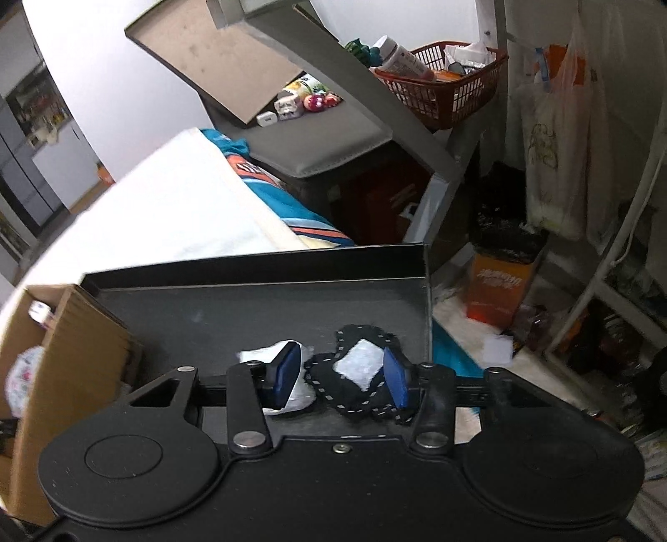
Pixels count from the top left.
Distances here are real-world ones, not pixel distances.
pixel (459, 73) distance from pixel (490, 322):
20.8 inches
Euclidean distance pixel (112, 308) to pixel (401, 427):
13.3 inches
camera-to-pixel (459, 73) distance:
16.0 inches
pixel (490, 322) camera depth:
25.8 inches
